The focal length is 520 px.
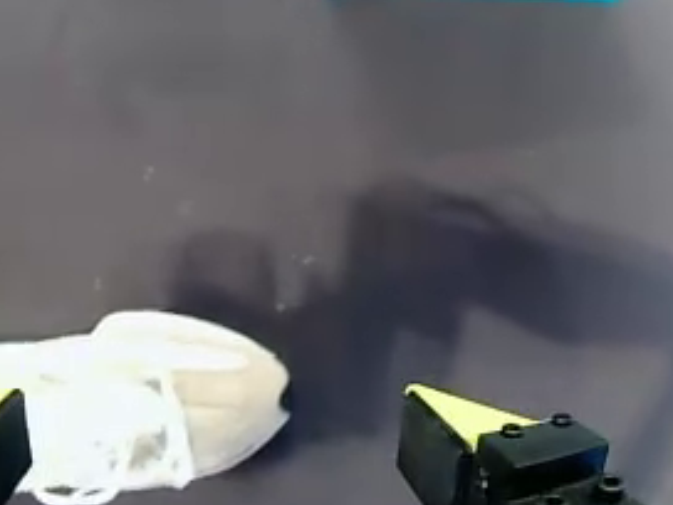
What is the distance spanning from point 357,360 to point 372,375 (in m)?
0.02

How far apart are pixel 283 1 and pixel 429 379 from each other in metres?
0.30

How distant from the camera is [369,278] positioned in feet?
1.21

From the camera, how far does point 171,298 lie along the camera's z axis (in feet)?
1.06

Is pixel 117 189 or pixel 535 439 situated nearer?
pixel 535 439

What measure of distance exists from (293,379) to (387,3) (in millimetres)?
298

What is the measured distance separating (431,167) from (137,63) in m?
0.23

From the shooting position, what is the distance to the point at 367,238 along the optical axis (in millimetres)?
369

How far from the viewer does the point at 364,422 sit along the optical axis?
0.36 m

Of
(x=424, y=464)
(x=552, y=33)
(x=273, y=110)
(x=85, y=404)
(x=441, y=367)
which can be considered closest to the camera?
(x=424, y=464)

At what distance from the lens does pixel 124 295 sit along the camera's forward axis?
31.3 centimetres

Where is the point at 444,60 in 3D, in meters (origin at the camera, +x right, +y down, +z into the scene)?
(0.094, -0.153, 0.403)

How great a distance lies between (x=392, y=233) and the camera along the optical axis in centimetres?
37.5

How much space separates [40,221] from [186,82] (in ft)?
0.45

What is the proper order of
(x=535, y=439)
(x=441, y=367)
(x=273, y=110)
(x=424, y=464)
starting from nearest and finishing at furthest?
1. (x=535, y=439)
2. (x=424, y=464)
3. (x=273, y=110)
4. (x=441, y=367)

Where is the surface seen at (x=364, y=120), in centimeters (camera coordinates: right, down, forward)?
(2.3, -9.6, 37.5)

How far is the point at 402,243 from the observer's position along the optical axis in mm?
378

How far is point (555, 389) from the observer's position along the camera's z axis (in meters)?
0.42

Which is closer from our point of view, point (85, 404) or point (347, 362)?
point (85, 404)

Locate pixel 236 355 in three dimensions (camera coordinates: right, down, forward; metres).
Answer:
(-0.054, 0.058, 0.284)

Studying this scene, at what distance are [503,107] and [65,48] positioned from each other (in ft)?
1.15

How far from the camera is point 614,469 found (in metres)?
0.45
